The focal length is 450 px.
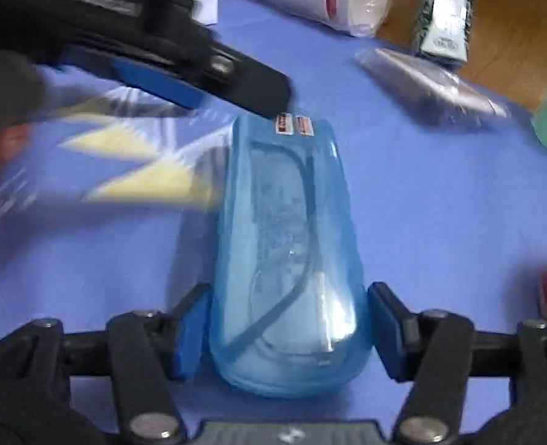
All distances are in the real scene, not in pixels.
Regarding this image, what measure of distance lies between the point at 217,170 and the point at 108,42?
9.4cm

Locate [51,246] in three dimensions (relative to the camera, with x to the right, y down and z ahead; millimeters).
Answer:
(-86, 10, 164)

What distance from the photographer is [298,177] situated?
6.00 inches

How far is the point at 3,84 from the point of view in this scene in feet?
0.44

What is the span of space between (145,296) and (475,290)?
0.415ft

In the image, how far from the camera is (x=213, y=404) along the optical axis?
4.55 inches

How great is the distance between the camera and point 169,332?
0.10 metres

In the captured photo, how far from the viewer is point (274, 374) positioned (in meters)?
0.11

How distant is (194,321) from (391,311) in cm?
4.7

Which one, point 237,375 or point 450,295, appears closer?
point 237,375

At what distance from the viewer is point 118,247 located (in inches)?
6.62

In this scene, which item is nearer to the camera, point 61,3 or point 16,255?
point 61,3

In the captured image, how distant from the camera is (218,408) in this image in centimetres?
11.5

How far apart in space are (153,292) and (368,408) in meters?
0.08

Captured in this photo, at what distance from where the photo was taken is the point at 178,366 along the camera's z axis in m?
0.09

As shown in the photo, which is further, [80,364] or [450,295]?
[450,295]

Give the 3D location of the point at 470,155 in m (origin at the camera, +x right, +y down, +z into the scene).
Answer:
(0.115, -0.038, 0.249)
